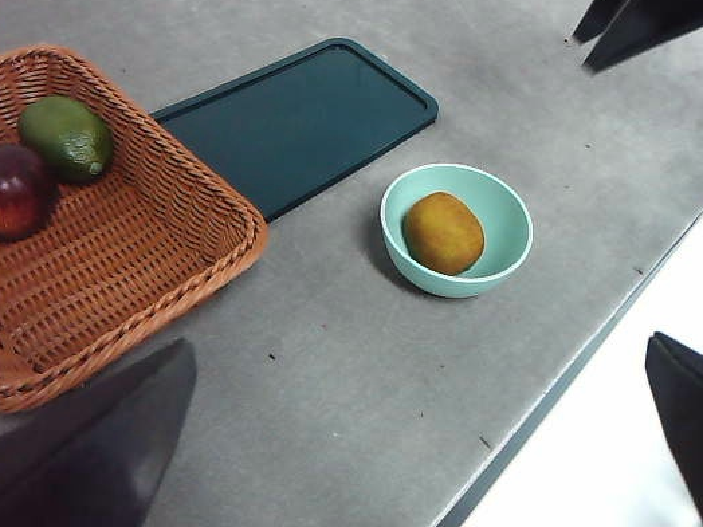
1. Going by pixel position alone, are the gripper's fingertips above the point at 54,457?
Yes.
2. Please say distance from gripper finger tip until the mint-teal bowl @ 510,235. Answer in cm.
About 38.2 centimetres straight-line.
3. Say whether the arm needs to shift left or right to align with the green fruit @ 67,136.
Left, that's it.
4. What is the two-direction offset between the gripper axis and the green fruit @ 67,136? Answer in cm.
To line the gripper up with the green fruit @ 67,136 in its own frame, it should move 26.5 centimetres to the left and 3.9 centimetres down.
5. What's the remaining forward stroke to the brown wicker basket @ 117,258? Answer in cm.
Close to 30.4 centimetres.
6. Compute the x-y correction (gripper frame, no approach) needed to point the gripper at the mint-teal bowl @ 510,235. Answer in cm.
The in-plane displacement from the gripper axis to the mint-teal bowl @ 510,235 amounts to 7.0 centimetres to the right and 12.6 centimetres down.
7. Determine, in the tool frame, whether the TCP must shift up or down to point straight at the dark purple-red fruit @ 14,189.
Move the gripper down.
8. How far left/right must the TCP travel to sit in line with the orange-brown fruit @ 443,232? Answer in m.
Close to 0.014 metres to the right.
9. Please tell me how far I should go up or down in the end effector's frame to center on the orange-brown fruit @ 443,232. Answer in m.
Go 0.115 metres down.
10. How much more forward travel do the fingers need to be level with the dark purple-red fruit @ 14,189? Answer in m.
The dark purple-red fruit @ 14,189 is 0.288 metres ahead.
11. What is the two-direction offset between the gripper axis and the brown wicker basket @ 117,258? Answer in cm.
The gripper should go 22.7 centimetres to the left and 12.3 centimetres down.
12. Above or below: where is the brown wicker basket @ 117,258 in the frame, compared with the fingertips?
The brown wicker basket @ 117,258 appears above the fingertips in the frame.
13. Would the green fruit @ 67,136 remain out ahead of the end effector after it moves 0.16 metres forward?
Yes
